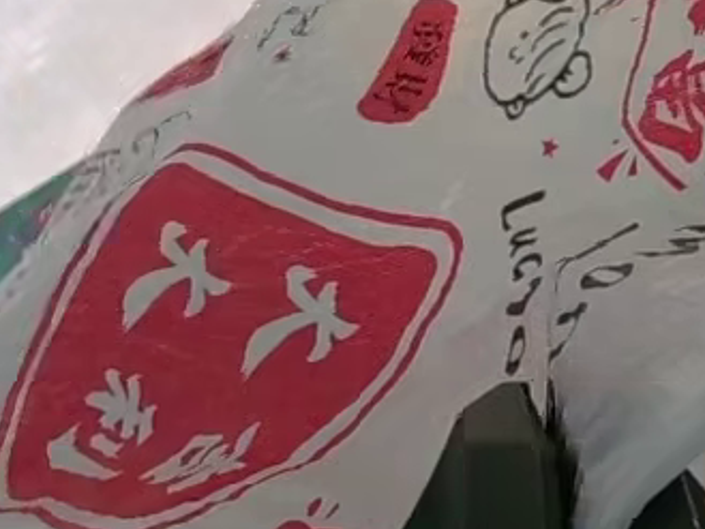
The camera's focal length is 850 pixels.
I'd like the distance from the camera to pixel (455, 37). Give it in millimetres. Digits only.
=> 169
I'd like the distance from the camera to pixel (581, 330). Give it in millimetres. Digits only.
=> 86
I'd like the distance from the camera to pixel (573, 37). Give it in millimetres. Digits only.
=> 149
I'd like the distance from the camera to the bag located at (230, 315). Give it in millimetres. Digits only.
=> 158
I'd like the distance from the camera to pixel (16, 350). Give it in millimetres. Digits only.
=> 184
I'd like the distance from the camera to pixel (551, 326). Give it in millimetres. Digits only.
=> 95
